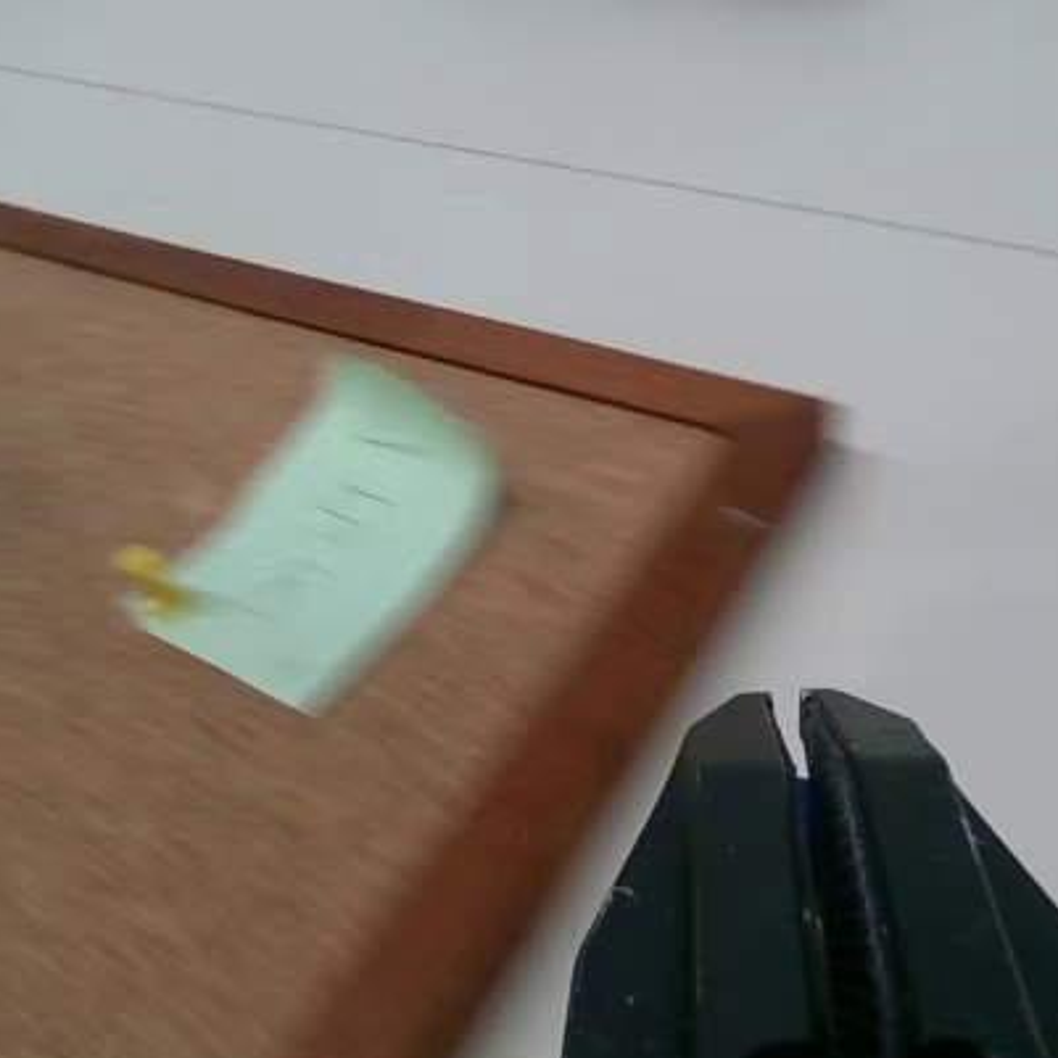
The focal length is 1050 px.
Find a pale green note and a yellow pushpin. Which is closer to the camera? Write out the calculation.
Pale green note: at (370, 502), depth ≈ 21.4 cm
Yellow pushpin: at (143, 565), depth ≈ 19.2 cm
Comparison: 19.2 < 21.4
Closer: yellow pushpin
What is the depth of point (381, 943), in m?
0.150
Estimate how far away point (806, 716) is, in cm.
9.7
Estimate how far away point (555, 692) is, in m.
0.178
